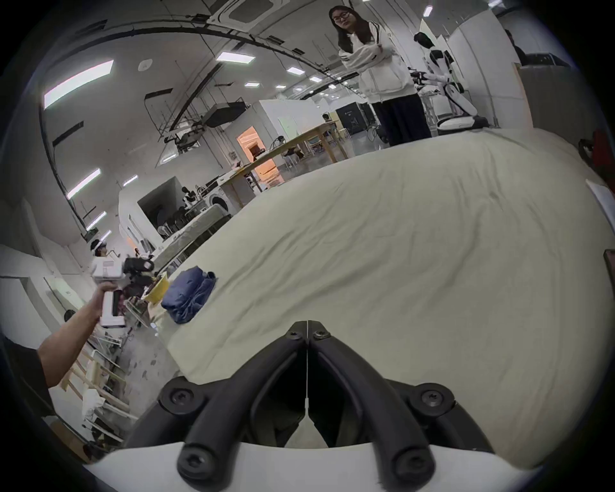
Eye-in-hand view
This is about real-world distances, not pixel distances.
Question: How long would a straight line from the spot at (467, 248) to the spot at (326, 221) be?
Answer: 31.7 cm.

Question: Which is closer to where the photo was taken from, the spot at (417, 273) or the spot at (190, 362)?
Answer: The spot at (417, 273).

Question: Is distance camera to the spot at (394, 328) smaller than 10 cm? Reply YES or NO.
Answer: NO.

